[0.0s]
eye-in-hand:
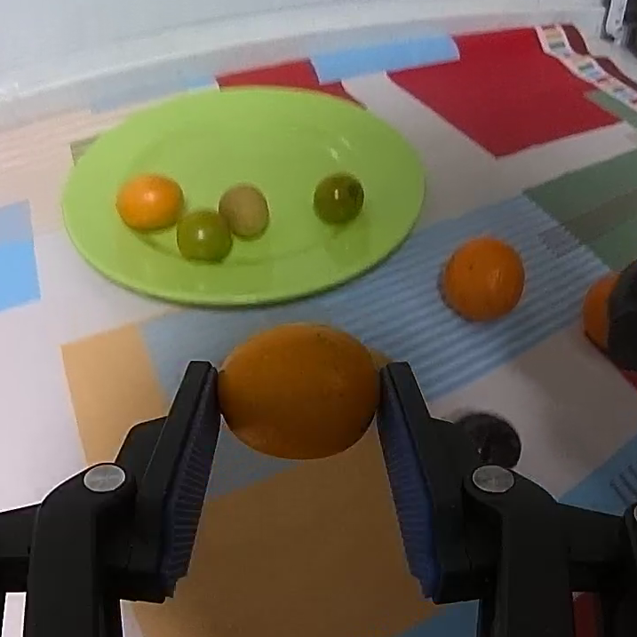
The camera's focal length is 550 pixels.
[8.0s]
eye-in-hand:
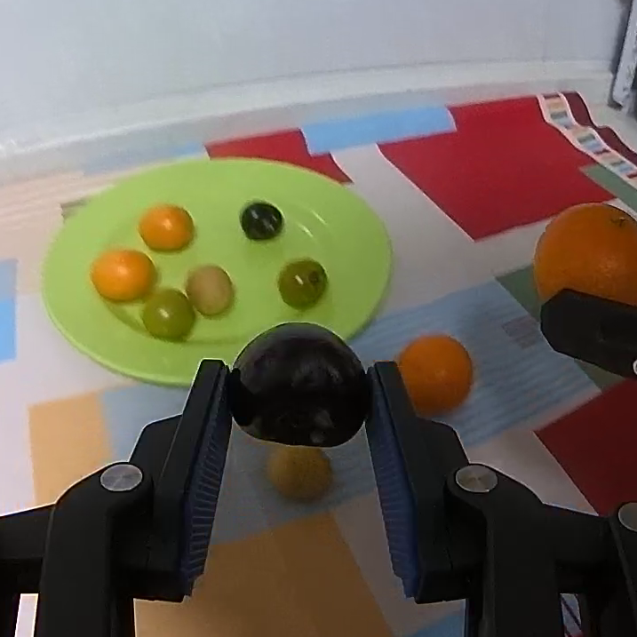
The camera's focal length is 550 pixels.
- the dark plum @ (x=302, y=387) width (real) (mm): 30
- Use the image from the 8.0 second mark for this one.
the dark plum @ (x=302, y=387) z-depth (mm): 104
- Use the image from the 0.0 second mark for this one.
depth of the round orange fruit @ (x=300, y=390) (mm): 107
